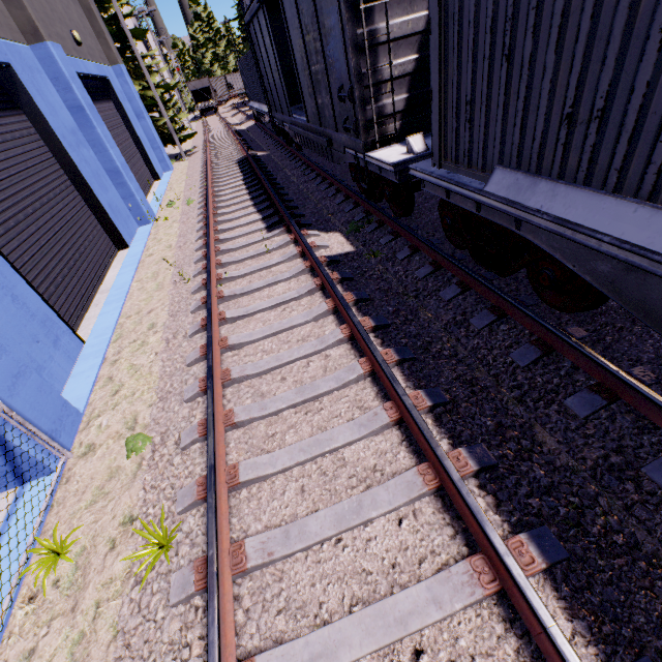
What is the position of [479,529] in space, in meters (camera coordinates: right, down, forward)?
(1.14, 1.52, 2.53)

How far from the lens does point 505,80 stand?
3.36 meters

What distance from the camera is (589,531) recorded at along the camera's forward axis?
8.46ft

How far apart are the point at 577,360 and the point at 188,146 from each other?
3163cm

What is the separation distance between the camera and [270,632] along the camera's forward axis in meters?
2.48

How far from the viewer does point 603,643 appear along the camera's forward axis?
6.82 ft

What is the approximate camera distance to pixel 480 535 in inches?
99.2

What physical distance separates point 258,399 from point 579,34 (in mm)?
4633

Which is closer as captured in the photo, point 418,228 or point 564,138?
point 564,138

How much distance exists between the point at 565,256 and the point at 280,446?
3.58m

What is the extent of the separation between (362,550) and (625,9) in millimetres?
4432

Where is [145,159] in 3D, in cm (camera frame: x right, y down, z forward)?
(-968, -893, 1727)

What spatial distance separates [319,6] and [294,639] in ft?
29.5

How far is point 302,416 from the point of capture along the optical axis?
3.93 m

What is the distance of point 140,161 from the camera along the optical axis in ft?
54.2

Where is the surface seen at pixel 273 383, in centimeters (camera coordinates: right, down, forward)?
(-77, 70, 446)

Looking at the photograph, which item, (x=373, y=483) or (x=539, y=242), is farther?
(x=539, y=242)

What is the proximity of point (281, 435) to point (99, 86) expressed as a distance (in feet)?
61.8

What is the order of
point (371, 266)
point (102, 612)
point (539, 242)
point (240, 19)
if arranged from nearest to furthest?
point (102, 612)
point (539, 242)
point (371, 266)
point (240, 19)

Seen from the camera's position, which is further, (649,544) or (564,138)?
(564,138)

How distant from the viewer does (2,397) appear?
375 cm

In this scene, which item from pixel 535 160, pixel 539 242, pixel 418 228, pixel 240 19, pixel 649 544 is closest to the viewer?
pixel 649 544

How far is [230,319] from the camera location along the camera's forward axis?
224 inches
